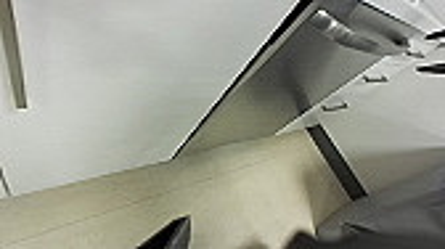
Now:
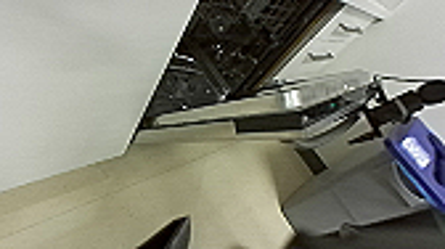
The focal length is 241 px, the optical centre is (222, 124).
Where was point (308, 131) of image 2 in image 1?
moved
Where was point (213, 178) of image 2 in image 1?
[248, 191]
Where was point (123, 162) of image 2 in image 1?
[167, 168]
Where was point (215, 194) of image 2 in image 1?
[251, 208]
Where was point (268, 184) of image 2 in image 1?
[305, 202]
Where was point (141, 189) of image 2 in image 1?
[180, 195]
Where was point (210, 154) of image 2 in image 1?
[246, 167]
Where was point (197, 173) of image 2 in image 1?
[233, 185]
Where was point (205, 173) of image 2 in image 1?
[241, 185]
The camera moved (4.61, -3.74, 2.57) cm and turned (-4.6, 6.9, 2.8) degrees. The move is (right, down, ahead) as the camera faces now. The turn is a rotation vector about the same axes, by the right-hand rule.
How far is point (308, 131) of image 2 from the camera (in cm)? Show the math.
Same point in image 1: it moved, so can't triangulate
Depth ≈ 42.5 cm
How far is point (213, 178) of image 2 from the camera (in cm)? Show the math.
Same point in image 1: (248, 191)
Lens distortion: small
Without the rotation = (248, 191) rotated by (4.6, -6.9, -2.8) degrees = (221, 170)
Shift in x = 221 - 213 = 8 px, too small to triangulate
Depth ≈ 120.3 cm
